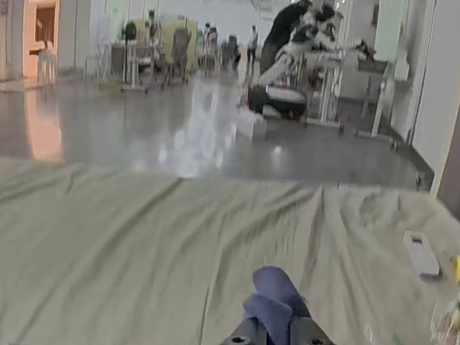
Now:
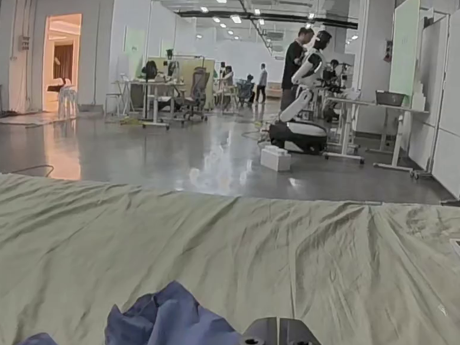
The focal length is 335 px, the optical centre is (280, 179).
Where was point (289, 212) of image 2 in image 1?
[232, 196]
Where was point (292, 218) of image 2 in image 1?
[233, 205]
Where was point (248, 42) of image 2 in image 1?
[235, 2]
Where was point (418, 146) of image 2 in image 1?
[400, 115]
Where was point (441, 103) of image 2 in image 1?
[425, 72]
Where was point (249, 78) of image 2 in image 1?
[231, 40]
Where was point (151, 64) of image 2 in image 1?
[132, 26]
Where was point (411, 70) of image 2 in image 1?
[396, 37]
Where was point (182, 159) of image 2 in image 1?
[163, 124]
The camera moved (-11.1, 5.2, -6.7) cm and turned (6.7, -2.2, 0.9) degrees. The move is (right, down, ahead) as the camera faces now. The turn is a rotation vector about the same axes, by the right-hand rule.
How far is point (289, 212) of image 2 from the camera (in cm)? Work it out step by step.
Match in image 1: (232, 196)
Lens distortion: small
Without the rotation = (232, 196) rotated by (-6.7, 2.2, -0.9) degrees = (245, 236)
Parallax in x = 245 - 289 = -44 px
Pixels from centre = 245 - 280 = -35 px
Depth = (focal length × move right - pixels from centre × move ahead) / parallax = (335 × (-11.1) - (-35) × (-6.7)) / (-44) = (-3718.5 - 234.5) / (-44) = -3953 / (-44) = 89.8 cm
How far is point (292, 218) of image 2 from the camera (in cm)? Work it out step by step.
Match in image 1: (233, 205)
Lens distortion: small
Without the rotation = (233, 205) rotated by (-6.7, 2.2, -0.9) degrees = (246, 245)
Parallax in x = 246 - 292 = -46 px
Pixels from centre = 246 - 280 = -34 px
Depth = (focal length × move right - pixels from centre × move ahead) / parallax = (335 × (-11.1) - (-34) × (-6.7)) / (-46) = (-3718.5 - 227.8) / (-46) = -3946.3 / (-46) = 85.8 cm
